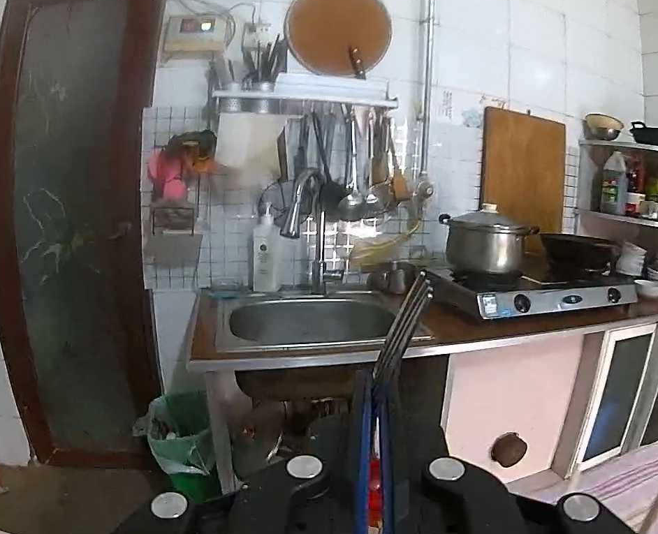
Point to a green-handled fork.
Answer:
[400, 322]

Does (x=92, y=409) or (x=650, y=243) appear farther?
(x=650, y=243)

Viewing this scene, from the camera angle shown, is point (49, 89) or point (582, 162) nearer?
point (49, 89)

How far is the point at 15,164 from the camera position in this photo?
117.2 cm

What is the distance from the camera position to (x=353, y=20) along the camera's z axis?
1.31m

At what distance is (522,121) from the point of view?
1534 millimetres

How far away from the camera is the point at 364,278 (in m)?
1.46

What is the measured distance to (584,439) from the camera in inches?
48.26

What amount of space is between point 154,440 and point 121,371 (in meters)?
0.42

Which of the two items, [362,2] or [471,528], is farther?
[362,2]

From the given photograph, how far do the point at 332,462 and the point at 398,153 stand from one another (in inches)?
56.87

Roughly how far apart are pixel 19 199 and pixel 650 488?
178.1 cm

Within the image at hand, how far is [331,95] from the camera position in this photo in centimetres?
130.8

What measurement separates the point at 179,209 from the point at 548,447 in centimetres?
144.5

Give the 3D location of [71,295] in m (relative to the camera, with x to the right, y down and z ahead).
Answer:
(-0.907, 0.093, 1.318)

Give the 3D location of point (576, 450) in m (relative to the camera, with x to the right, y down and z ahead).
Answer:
(0.853, 0.646, 1.229)

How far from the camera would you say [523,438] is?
123.1 centimetres

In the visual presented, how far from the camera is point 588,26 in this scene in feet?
5.07
